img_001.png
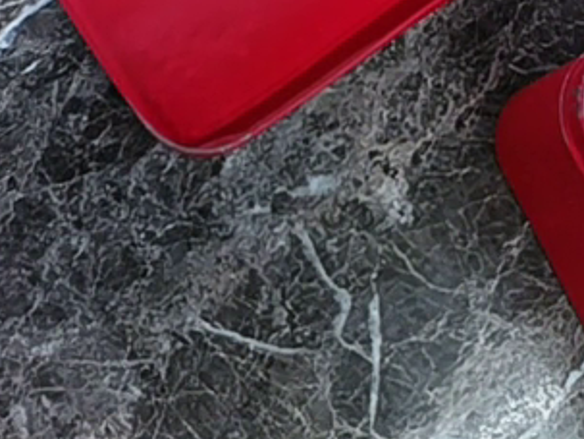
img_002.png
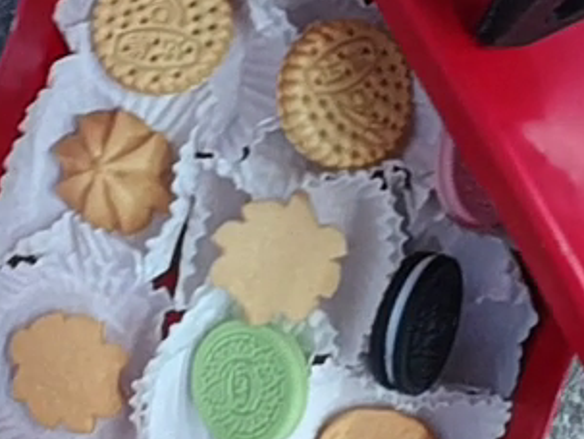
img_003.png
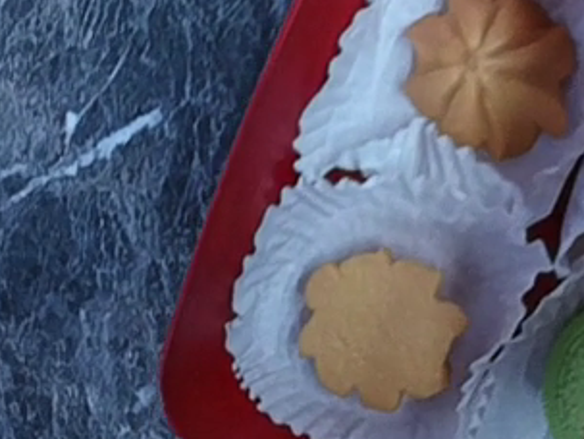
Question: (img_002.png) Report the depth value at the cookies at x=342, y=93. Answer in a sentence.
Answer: It's 7.9 inches away.

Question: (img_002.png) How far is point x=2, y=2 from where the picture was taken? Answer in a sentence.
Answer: It's roughly 8.8 inches from the lens.

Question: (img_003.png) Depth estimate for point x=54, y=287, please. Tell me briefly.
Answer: Somewhere near 9.5 inches.

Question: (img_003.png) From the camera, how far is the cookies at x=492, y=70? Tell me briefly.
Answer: Maybe 5.6 inches.

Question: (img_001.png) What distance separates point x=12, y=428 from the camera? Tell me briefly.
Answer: Somewhere near 8.0 inches.

